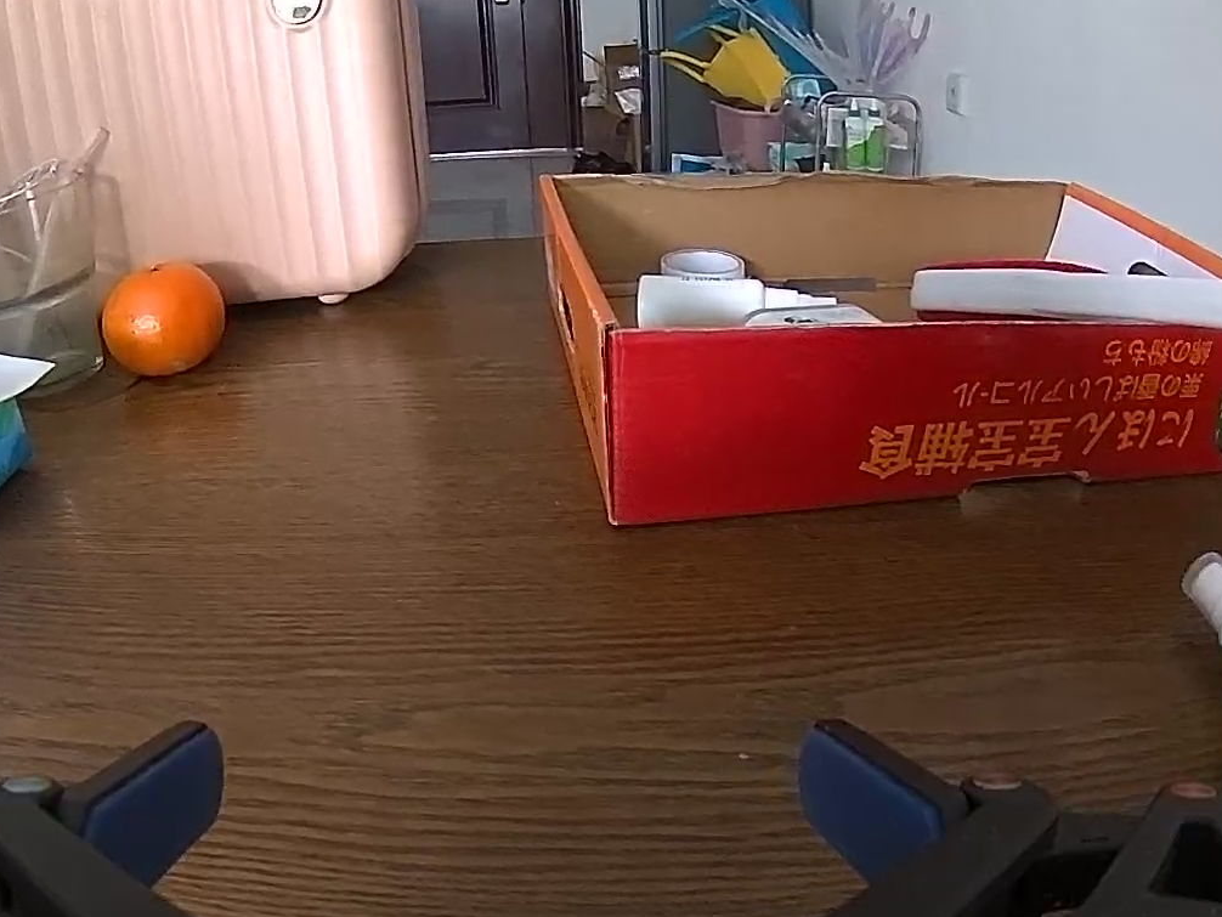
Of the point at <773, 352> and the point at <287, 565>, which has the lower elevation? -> point at <287, 565>
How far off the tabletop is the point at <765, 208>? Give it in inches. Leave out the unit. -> 1.8
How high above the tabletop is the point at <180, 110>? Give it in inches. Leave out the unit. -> 5.0
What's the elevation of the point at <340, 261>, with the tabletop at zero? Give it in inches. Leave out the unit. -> 1.1
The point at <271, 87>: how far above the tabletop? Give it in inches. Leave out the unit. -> 5.1
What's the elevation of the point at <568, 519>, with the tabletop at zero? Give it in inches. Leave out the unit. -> 0.0
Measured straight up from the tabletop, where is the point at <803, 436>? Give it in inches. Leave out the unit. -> 1.2
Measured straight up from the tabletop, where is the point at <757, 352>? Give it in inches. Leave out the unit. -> 2.5
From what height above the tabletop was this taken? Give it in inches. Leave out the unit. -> 6.9
